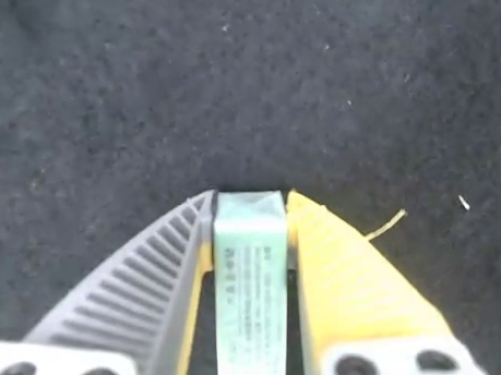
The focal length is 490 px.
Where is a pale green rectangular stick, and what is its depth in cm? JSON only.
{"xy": [249, 292], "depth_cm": 12.5}
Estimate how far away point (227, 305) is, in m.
0.126
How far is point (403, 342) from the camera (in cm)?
8.1
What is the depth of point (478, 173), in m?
0.160
